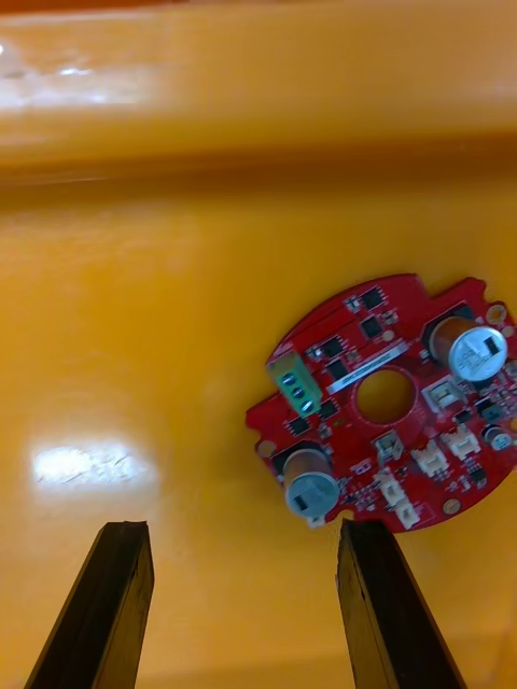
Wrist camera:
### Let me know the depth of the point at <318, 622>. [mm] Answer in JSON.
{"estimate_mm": 193}

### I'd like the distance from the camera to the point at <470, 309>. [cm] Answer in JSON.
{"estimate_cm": 12.8}

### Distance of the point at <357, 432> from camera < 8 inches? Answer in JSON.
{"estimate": true}

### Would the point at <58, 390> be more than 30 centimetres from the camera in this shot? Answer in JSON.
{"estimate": false}

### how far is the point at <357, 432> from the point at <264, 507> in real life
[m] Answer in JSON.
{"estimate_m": 0.050}

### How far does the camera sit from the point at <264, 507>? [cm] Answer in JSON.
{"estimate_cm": 16.2}

